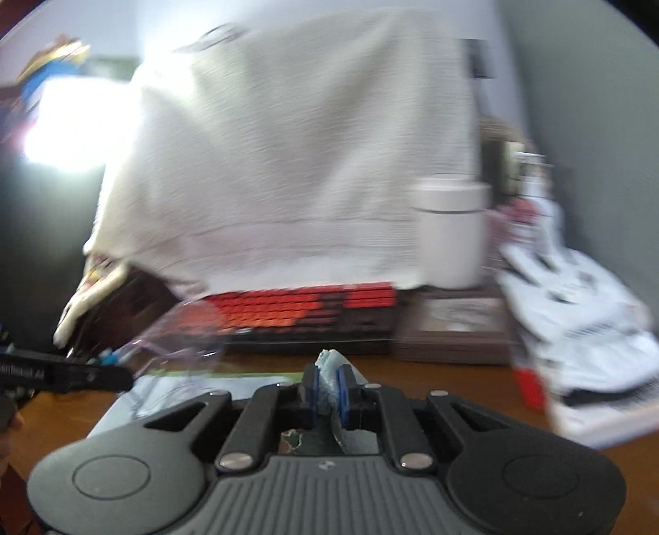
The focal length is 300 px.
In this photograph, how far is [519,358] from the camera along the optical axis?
0.213 metres

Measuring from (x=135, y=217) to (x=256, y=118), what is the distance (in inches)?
8.41

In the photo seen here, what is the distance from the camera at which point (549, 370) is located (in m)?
0.172

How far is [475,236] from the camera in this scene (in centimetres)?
32.2

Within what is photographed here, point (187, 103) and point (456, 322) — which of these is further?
point (187, 103)

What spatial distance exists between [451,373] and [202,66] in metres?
0.468

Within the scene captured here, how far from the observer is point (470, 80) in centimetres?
30.7

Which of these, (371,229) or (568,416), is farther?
(371,229)

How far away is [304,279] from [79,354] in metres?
0.356

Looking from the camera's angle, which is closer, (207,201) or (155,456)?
(155,456)

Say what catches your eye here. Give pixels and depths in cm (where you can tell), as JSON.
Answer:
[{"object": "cup", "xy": [181, 333]}, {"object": "pale blue cloth", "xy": [329, 366], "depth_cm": 12.9}]

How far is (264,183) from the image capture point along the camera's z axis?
1.239 feet

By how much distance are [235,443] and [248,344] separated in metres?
0.260

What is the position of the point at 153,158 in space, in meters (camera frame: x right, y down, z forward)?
(-0.240, -0.200, 0.344)

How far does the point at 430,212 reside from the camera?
1.095 ft

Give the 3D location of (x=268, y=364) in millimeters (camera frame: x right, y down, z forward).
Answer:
(-56, 61, 295)

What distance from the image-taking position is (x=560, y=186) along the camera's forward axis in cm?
31.8

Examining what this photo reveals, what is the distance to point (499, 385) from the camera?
0.204m
